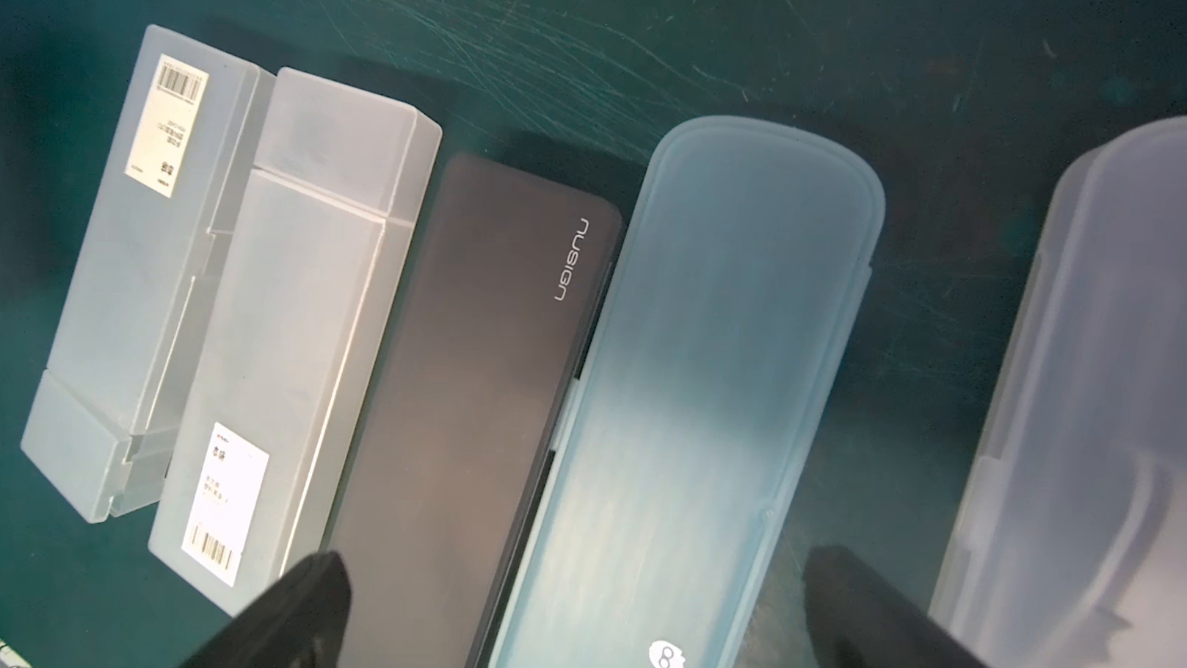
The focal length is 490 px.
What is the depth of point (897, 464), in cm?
15.8
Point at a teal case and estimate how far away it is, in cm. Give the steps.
Pixel: (730, 309)
Edge pixels: (567, 411), (794, 489)
Size in the image = sqrt((794 - 567)^2 + (489 - 411)^2) = 240 px
Real size: about 7.6 cm
Depth = focal length * real size / size in the image = 490 * 7.6 / 240 = 15.5 cm
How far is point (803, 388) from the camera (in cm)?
15.5
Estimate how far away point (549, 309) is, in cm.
17.1
